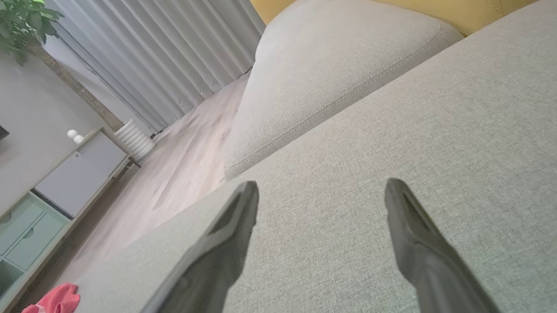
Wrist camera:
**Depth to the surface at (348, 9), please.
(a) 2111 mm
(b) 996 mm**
b

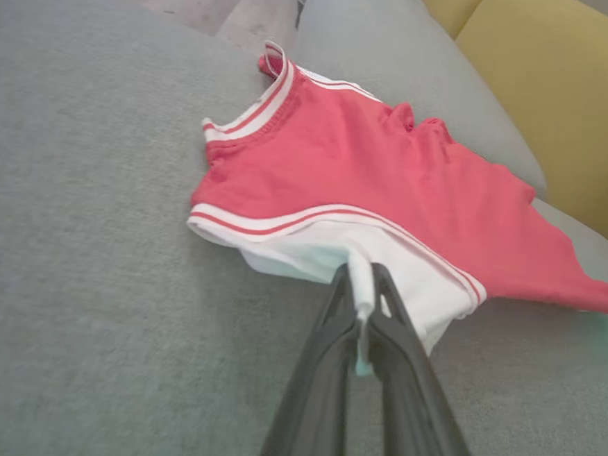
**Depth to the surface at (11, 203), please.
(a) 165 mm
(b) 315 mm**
a

